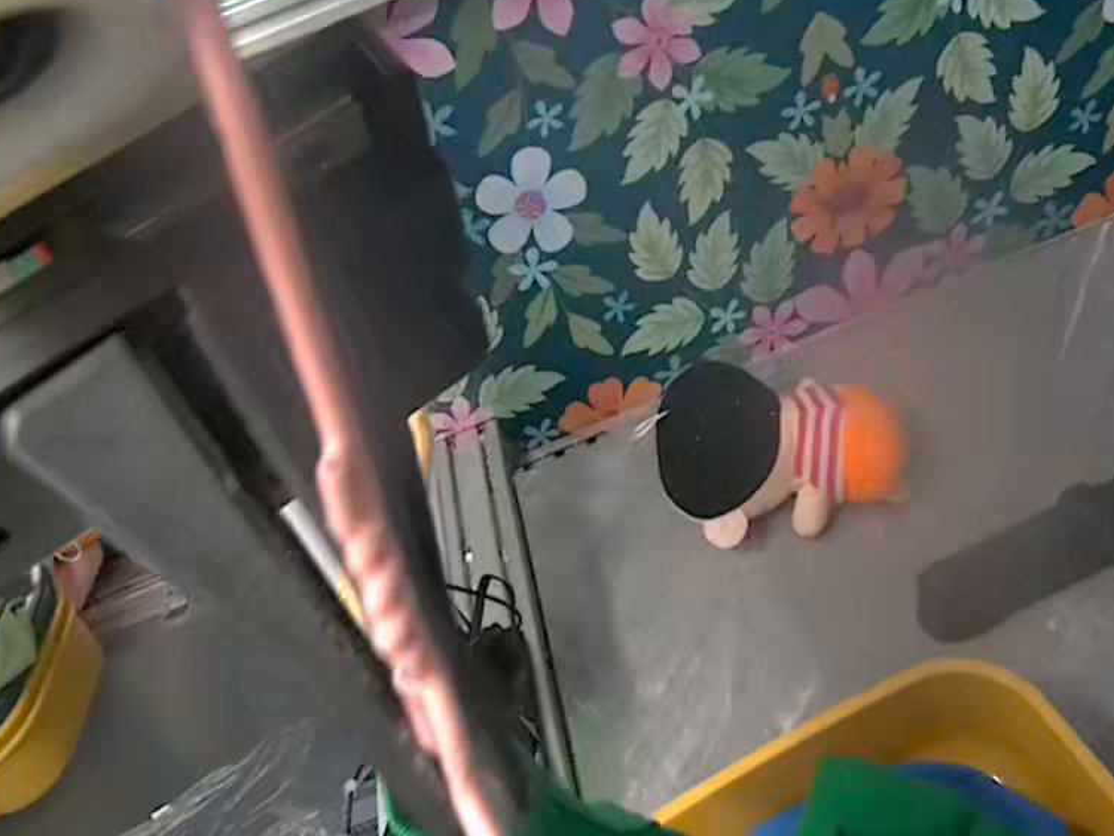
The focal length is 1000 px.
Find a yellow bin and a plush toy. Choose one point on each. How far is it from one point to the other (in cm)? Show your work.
Yellow bin: at (18, 763), depth ~ 73.2 cm
Plush toy: at (753, 448), depth ~ 70.5 cm
Difference in the image plane ~ 57.8 cm
Depth difference = 73.2 - 70.5 = 2.7 cm
Total distance = sqrt(difference in the image plane**2 + depth difference**2) = sqrt(57.8**2 + 2.7**2) = 57.9 cm
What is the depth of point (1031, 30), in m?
0.810
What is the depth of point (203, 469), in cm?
13.6
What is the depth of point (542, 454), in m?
0.932
